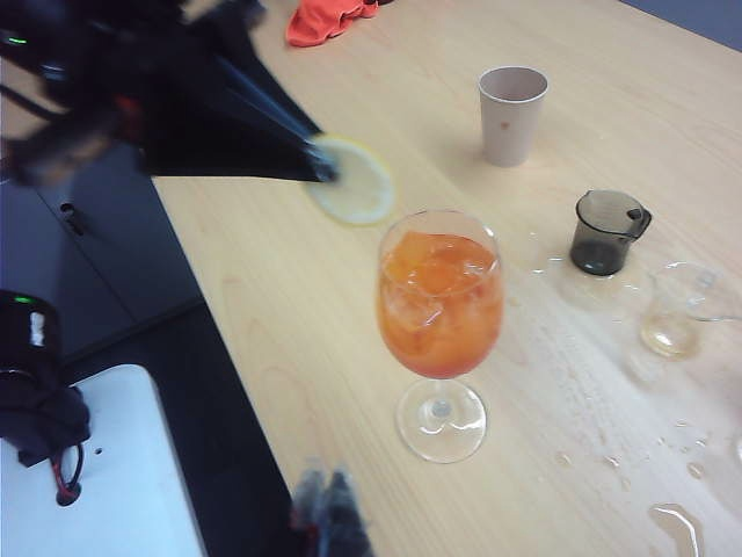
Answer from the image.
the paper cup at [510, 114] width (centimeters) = 6.0
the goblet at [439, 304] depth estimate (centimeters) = 28.1
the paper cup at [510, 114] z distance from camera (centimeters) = 57.0
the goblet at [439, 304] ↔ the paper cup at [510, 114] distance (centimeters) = 36.3
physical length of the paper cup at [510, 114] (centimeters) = 11.1
